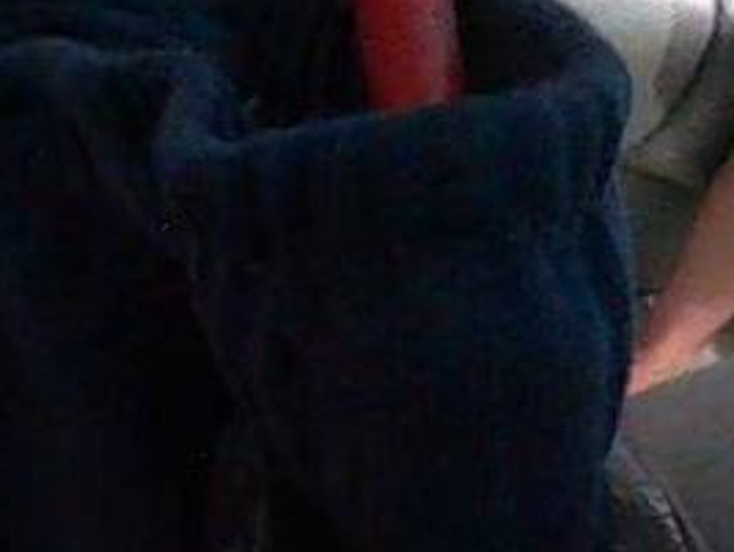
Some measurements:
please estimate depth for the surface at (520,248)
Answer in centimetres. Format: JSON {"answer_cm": 5.9}
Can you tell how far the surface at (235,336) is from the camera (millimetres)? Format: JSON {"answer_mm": 62}
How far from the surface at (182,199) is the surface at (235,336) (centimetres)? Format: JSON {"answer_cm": 0.9}
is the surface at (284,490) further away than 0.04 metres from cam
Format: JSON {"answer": true}
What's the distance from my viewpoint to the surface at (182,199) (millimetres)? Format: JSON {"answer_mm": 64}
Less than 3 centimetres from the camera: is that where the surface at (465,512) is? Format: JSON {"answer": false}
